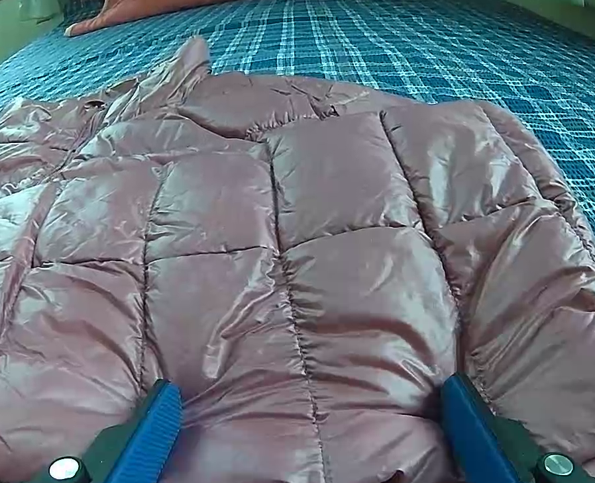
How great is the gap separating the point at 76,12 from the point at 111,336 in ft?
5.213

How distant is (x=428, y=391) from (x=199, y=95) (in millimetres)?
253

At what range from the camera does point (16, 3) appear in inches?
47.31

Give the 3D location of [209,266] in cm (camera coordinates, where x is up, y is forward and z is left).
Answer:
(-0.8, 13.7, 3.0)

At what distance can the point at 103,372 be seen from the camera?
0.367 feet

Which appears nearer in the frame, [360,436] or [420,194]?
[360,436]

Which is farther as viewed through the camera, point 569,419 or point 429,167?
point 429,167

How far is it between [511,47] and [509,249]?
44.3 centimetres

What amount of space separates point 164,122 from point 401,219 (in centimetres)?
17.8

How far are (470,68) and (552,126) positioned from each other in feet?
0.424

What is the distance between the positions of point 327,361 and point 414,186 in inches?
3.19

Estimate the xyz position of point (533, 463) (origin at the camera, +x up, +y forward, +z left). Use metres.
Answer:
(-0.043, 0.061, -0.047)

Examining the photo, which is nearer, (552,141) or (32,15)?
(552,141)

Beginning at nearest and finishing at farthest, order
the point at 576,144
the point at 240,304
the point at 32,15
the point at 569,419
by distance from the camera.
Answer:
the point at 569,419 → the point at 240,304 → the point at 576,144 → the point at 32,15

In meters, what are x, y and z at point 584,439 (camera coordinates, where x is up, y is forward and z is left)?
(-0.049, 0.075, -0.074)

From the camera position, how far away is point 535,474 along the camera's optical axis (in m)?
0.058

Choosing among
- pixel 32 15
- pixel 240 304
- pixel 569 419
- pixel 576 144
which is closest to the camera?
pixel 569 419

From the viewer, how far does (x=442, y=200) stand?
0.148 meters

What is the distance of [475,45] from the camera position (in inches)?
16.50

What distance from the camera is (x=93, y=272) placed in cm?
13.9

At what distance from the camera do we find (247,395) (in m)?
0.105

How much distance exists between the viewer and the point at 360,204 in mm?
148

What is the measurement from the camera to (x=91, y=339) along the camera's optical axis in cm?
11.8
